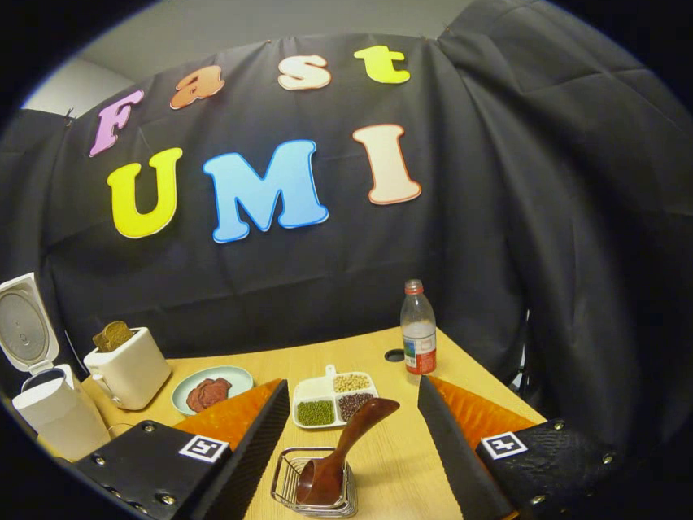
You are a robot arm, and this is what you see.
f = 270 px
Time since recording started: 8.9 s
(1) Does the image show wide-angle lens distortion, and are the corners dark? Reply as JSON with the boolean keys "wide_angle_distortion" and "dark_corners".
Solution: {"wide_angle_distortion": true, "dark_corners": true}
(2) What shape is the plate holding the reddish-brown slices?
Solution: The plate is round.
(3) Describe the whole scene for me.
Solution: A two-jawed gripper faces a light wooden table set with a toaster, a plate of reddish-brown slices, a divided dish of beans or grains, a bottle, and a wire basket holding a brown spoon or ladle. A white appliance with its lid open stands at the left. Behind the table hangs a black curtain with colourful letters reading "Fast UMI".
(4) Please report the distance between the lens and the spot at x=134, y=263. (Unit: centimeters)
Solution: 69.1 cm
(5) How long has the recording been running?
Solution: 8.9 seconds
